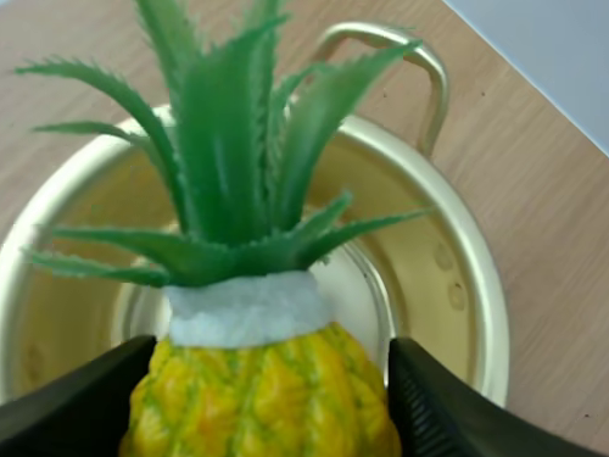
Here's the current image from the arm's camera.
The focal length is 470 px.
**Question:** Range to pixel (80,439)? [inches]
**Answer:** Around 3.4 inches

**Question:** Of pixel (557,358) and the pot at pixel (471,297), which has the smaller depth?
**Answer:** The pot at pixel (471,297)

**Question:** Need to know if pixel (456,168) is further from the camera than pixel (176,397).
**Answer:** Yes

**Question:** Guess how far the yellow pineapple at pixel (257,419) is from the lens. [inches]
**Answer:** Around 3.0 inches

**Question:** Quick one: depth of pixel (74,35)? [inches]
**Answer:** Around 10.7 inches

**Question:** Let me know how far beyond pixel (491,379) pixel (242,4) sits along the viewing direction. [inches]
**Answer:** Around 4.5 inches

